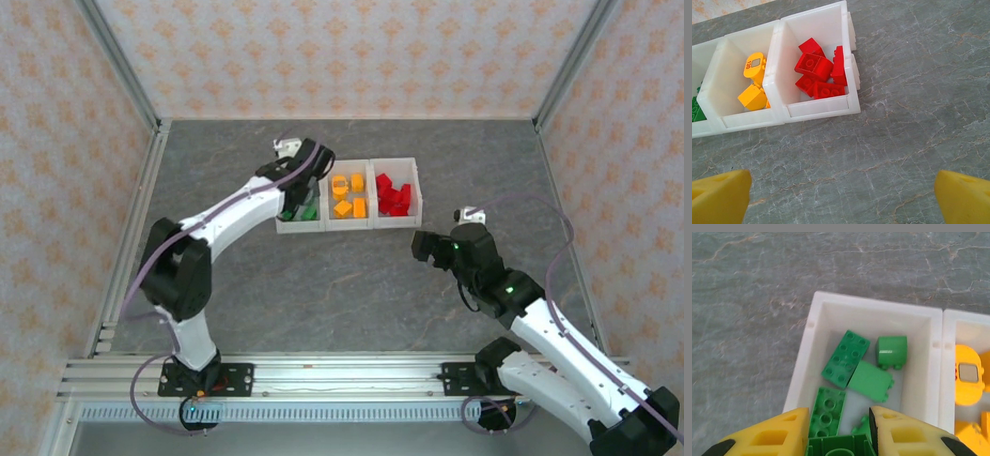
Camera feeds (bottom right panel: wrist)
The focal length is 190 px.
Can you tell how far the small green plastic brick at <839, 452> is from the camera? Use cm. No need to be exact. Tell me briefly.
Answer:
Roughly 8 centimetres from the viewpoint.
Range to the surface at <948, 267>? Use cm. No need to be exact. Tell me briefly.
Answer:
Close to 28 centimetres.
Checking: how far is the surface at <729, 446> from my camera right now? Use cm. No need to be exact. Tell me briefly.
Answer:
Looks like 6 centimetres.
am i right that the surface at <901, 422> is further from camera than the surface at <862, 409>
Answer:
no
